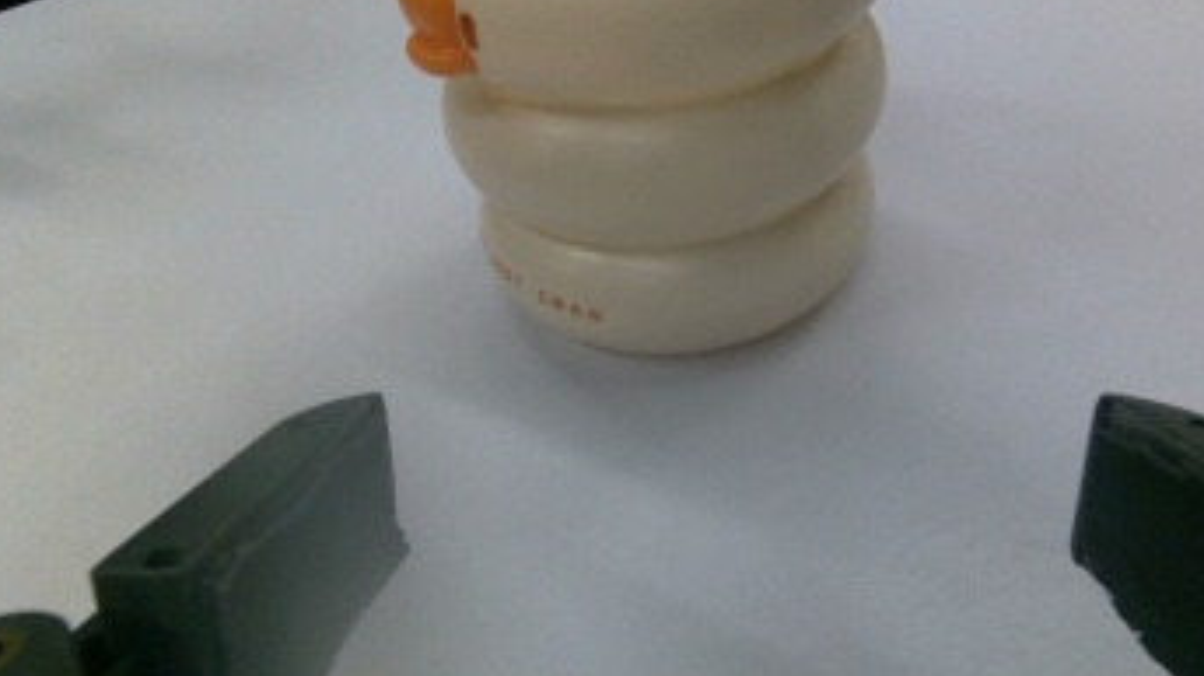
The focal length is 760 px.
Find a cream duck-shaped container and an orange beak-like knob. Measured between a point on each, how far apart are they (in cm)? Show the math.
Cream duck-shaped container: at (663, 99), depth: about 13.7 cm
Orange beak-like knob: at (439, 43), depth: about 13.6 cm
Difference in the image plane: about 4.1 cm
Depth difference = 13.7 - 13.6 = 0.1 cm
Distance = sqrt(difference in the image plane^2 + depth difference^2) = sqrt(4.1^2 + 0.1^2) = 4.1 cm
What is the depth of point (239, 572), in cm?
6.1
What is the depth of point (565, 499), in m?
0.162
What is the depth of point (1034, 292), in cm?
19.1
